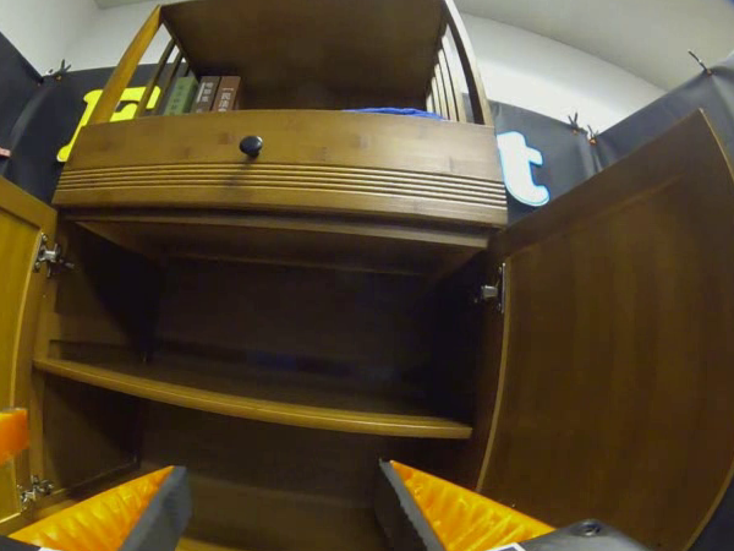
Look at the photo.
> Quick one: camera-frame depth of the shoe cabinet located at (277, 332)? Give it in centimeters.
67.3
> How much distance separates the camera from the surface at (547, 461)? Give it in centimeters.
25.3
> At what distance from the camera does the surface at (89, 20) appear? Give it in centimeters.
93.7
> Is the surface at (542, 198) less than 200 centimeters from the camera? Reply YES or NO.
YES
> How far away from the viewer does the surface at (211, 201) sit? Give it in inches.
15.4
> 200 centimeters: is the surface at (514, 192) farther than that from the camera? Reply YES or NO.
NO
